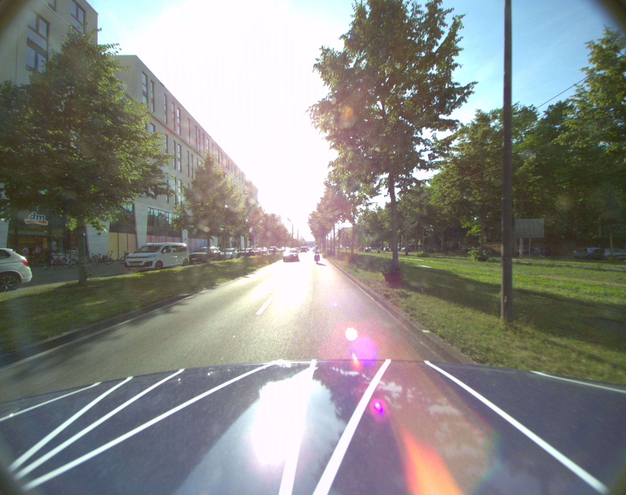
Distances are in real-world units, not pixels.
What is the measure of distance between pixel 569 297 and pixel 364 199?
12316 millimetres

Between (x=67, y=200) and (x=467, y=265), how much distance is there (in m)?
22.3

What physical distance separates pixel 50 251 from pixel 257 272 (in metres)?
18.2

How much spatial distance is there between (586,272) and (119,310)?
64.7ft

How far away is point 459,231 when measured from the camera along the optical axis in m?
66.0

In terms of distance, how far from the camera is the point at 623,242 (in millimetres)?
28379

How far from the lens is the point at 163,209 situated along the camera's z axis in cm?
3189

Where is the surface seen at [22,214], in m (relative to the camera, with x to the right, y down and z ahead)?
(-9.51, -1.15, 7.16)

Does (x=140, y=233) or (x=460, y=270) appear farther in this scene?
(x=140, y=233)

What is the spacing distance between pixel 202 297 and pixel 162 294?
5.00 ft

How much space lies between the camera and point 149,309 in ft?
19.8

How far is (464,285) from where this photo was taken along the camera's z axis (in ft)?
28.4

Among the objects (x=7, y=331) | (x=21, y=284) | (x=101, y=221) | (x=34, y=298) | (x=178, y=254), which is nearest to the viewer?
(x=7, y=331)

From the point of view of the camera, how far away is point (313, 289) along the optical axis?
8926 mm

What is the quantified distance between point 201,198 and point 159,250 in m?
5.00

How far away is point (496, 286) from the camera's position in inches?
327

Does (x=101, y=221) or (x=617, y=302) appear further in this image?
(x=101, y=221)

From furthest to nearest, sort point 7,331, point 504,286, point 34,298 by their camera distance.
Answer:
point 34,298 → point 7,331 → point 504,286

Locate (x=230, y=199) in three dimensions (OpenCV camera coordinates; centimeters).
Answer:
(-674, -409, 1769)

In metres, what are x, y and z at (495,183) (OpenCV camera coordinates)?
(13.90, -5.11, 16.84)

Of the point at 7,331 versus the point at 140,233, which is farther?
the point at 140,233

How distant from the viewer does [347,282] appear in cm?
1041

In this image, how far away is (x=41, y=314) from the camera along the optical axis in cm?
562
